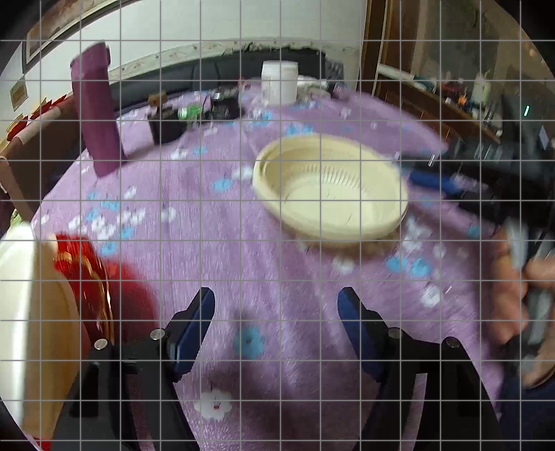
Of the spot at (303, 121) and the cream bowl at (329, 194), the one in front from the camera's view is the cream bowl at (329, 194).
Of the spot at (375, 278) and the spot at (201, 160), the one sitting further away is the spot at (201, 160).
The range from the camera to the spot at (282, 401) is 10.6 cm.
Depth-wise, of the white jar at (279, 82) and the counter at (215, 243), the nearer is the counter.
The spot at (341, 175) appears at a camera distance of 24.3 cm.
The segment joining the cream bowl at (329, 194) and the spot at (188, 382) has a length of 22.5 cm.
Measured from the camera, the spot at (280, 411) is 10.1 cm away.
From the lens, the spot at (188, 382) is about 10.9 cm away.
